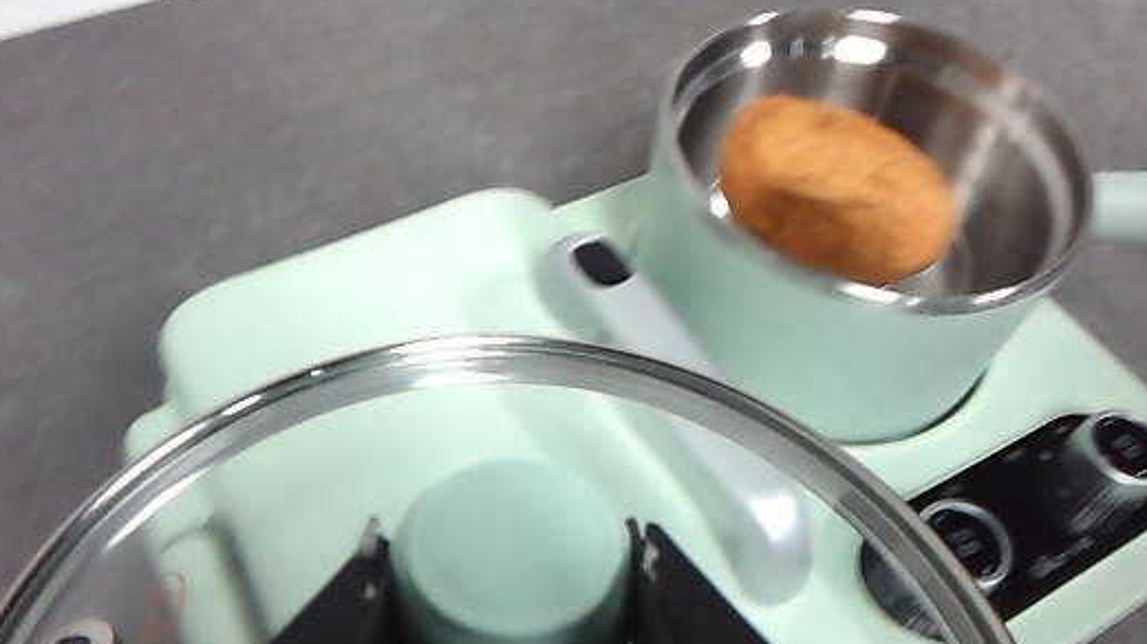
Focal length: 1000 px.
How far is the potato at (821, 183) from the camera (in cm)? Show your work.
Physical size ≈ 9.3 cm
Opposite edges: (723, 135), (946, 246)
Size in the image = √((946 - 723)² + (246 - 135)²) = 249 px
Depth = focal length · physical size / size in the image = 1000 · 9.3 / 249 = 37.3 cm
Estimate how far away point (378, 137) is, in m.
0.566
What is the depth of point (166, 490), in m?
0.165
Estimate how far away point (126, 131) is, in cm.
56.0
